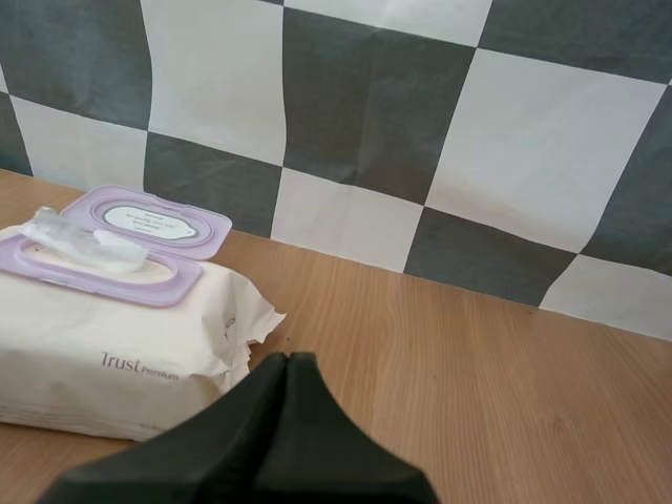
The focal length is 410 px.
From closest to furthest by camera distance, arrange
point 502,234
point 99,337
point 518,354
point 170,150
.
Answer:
point 99,337
point 518,354
point 502,234
point 170,150

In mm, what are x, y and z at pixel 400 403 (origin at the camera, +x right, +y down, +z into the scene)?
(46, 110, 303)

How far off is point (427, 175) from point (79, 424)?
33.7 centimetres

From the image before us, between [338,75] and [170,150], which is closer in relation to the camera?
[338,75]

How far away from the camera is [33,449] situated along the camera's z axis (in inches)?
8.65

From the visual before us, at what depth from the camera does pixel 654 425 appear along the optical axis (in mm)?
337

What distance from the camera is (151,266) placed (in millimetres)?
263

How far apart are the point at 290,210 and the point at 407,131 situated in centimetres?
15.8

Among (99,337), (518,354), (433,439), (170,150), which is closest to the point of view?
(99,337)

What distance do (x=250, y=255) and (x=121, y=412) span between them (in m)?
0.237

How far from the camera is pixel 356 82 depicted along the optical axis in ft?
1.174

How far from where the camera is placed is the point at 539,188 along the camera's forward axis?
0.379 metres

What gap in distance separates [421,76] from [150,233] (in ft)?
0.832

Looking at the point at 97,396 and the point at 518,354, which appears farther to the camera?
the point at 518,354

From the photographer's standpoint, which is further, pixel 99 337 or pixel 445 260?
pixel 445 260

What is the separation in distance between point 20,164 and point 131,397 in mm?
426

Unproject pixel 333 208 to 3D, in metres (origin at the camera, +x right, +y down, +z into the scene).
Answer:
(-0.006, -0.053, 0.448)

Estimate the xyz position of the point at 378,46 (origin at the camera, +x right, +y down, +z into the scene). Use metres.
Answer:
(0.033, -0.174, 0.335)

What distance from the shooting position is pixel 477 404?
1.044ft

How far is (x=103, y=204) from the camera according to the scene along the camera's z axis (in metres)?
0.315

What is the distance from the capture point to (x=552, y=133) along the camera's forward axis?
353mm

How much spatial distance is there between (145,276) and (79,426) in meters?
0.089

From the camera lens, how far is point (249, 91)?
0.395 m
